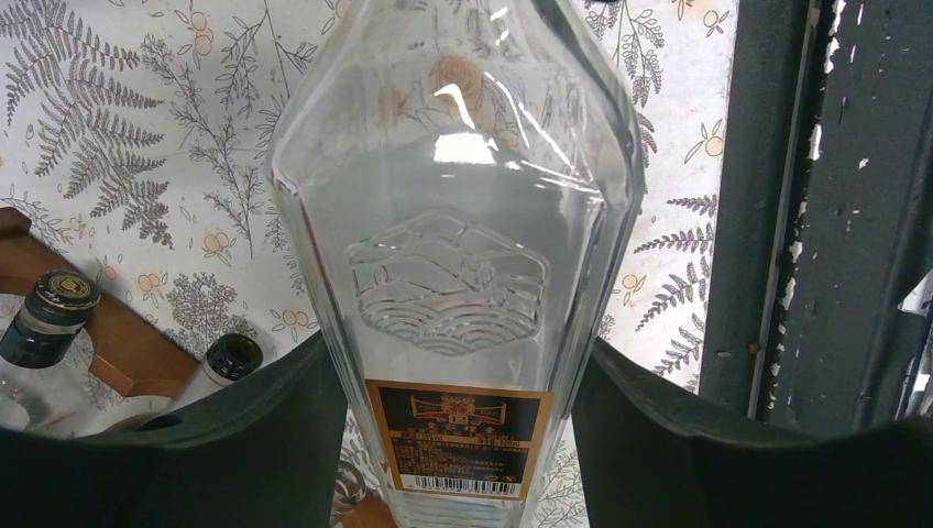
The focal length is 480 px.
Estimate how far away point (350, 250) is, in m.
0.080
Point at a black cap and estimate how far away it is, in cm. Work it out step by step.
Location: (234, 352)
Opposite edges: (218, 373), (251, 340)
Apparent size = sqrt((251 - 218)**2 + (373 - 340)**2) = 47 px
Actual size ~ 2.5 cm
Distance from the camera = focal length * actual size / apparent size = 480 * 2.5 / 47 = 25.5 cm
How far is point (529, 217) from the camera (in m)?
0.075
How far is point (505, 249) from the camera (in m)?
0.078
